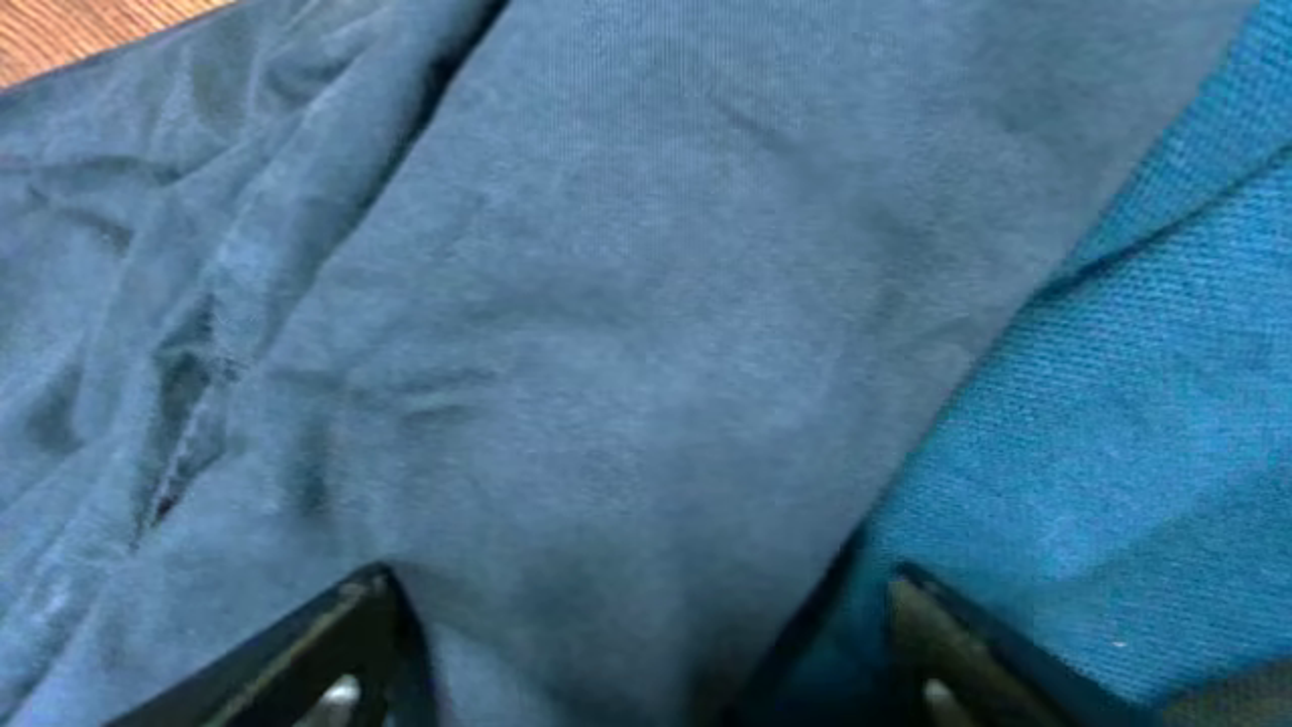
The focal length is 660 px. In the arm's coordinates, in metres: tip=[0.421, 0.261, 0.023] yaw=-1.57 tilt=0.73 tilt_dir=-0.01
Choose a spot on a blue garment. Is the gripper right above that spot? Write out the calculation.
Blue garment: at (1093, 495)
Spot straight below the gripper: (640, 596)
Error right in the image ≈ 0.056 m
Error up in the image ≈ 0.013 m
Image right, in the arm's axes = (cos(yaw), sin(yaw)) = (cos(-1.57), sin(-1.57)) = (0.001, -1.000)
Image up, in the arm's axes = (-sin(yaw), cos(yaw)) = (1.000, 0.001)
Move = error right * image right + error up * image up = 0.056 * (0.001, -1.000) + 0.013 * (1.000, 0.001) = (0.013, -0.056) m
Target = tip + move = (0.421, 0.261) + (0.013, -0.056) = (0.434, 0.205) m
Distance to move = sqrt(0.013^2 + (-0.056)^2) = 0.057 m
Lined up (within 0.02 m)? 0.057 >= 0.02, so no
